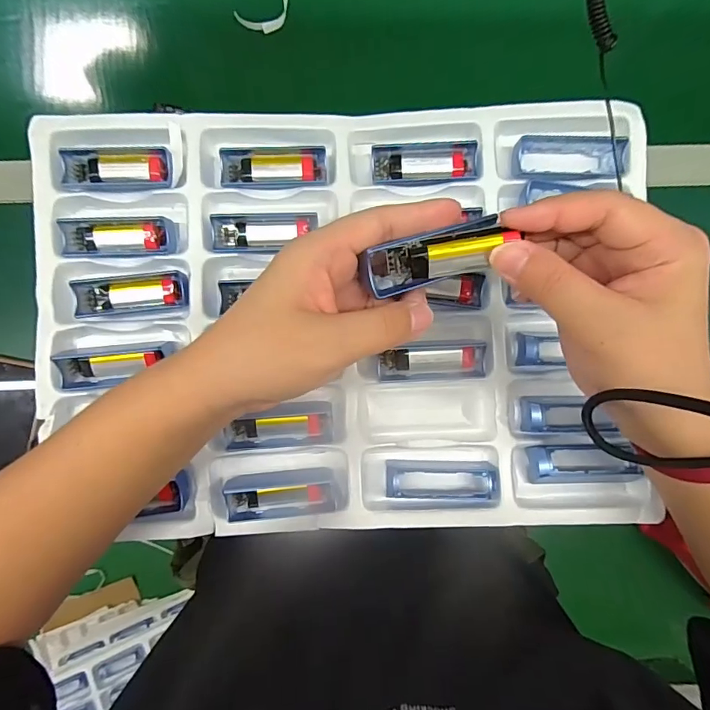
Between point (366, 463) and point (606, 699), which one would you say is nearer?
point (606, 699)

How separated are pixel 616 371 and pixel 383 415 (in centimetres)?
17.4

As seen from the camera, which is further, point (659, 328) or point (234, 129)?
point (234, 129)

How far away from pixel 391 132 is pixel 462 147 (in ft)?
0.185

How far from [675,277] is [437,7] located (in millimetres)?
527

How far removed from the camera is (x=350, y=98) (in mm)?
618

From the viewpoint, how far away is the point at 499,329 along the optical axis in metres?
0.341

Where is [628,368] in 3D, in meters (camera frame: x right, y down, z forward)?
(0.127, 0.006, 0.212)

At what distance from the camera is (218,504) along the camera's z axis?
33.3 centimetres

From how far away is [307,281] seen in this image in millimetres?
220

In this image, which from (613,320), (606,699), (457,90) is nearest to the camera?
(613,320)

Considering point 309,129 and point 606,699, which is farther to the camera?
point 309,129

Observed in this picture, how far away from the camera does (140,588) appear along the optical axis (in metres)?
1.183

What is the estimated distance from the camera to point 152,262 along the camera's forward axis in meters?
0.343

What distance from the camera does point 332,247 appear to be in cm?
22.3

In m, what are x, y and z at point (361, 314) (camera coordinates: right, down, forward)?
(0.003, -0.019, 0.222)

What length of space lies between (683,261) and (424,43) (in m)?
0.520

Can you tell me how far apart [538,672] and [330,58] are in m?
0.664

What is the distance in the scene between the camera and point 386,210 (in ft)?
0.764

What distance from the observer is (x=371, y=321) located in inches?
8.71

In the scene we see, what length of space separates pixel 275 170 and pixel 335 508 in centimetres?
25.6

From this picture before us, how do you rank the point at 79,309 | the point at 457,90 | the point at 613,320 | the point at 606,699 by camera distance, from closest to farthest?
1. the point at 613,320
2. the point at 606,699
3. the point at 79,309
4. the point at 457,90

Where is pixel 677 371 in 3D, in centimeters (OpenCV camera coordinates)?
(15.2, 0.8, 21.6)
